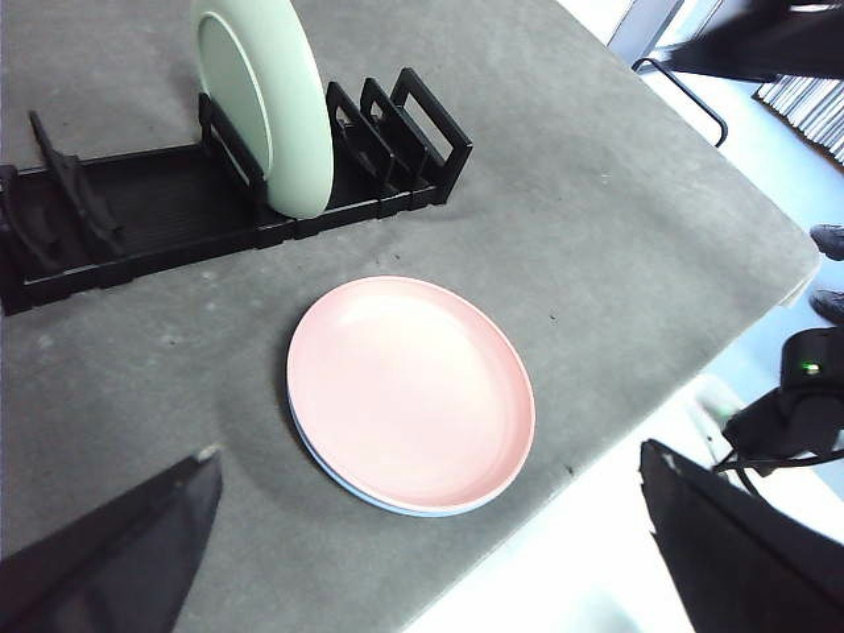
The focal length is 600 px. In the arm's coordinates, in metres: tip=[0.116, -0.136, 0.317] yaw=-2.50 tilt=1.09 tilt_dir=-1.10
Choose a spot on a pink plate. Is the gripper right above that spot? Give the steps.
Pink plate: at (409, 388)
Going straight down, the gripper lands: below the image
Error right in the image ≈ 0.073 m
Error up in the image ≈ 0.211 m
Image right, in the arm's axes = (cos(yaw), sin(yaw)) = (cos(-2.50), sin(-2.50)) = (-0.801, -0.598)
Image up, in the arm's axes = (-sin(yaw), cos(yaw)) = (0.598, -0.801)
Move = error right × image right + error up × image up = 0.073 × (-0.801, -0.598) + 0.211 × (0.598, -0.801) = (0.068, -0.213) m
New position = tip + move = (0.116, -0.136) + (0.068, -0.213) = (0.184, -0.349) m
Length of the move = √(0.068² + (-0.213)²) = 0.224 m
Lined up (within 0.02 m)? 0.224 ≥ 0.02, so no
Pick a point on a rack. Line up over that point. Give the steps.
Rack: at (100, 223)
Going straight down, the gripper lands: below the image
Error right in the image ≈ -0.181 m
Error up in the image ≈ 0.295 m
Image right, in the arm's axes = (cos(yaw), sin(yaw)) = (cos(-2.50), sin(-2.50)) = (-0.801, -0.598)
Image up, in the arm's axes = (-sin(yaw), cos(yaw)) = (0.598, -0.801)
Move = error right × image right + error up × image up = -0.181 × (-0.801, -0.598) + 0.295 × (0.598, -0.801) = (0.321, -0.128) m
New position = tip + move = (0.116, -0.136) + (0.321, -0.128) = (0.437, -0.264) m
Length of the move = √(0.321² + (-0.128)²) = 0.346 m
Lined up already (within 0.02 m)? 0.346 ≥ 0.02, so no
